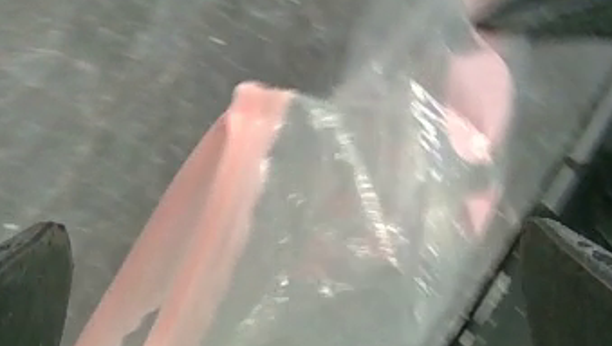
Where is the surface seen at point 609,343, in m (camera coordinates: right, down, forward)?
(0.040, 0.022, 0.105)

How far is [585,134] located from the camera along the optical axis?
62.5 centimetres

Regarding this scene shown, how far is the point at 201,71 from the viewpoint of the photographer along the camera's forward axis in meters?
0.449

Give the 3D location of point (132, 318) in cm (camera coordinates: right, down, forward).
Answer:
(-8.1, 6.8, 36.8)

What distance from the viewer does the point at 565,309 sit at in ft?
0.398

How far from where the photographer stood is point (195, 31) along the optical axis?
0.457m

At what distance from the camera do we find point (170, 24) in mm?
450

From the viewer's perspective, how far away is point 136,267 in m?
0.380

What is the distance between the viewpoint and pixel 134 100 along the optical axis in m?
0.418

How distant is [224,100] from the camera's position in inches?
17.70

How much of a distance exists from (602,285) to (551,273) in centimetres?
2.1

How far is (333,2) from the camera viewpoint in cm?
52.9

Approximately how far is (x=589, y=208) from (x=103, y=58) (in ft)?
1.207

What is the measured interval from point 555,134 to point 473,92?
0.322 metres

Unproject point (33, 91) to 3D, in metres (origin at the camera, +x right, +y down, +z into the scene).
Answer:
(-0.137, -0.042, 0.389)

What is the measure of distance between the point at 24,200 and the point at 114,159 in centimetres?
5.1
